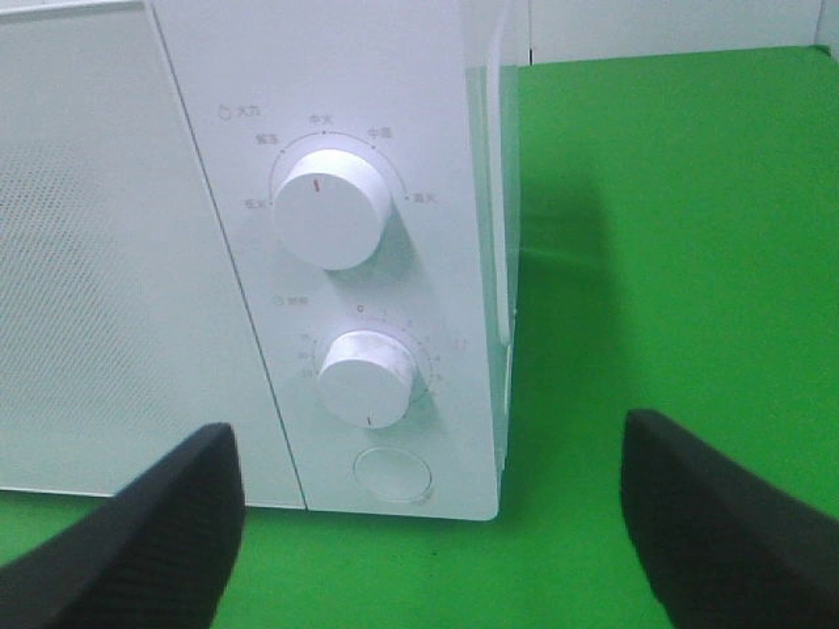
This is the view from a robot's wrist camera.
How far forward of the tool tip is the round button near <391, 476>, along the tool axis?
Roughly 139 millimeters

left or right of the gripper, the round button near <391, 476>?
Left

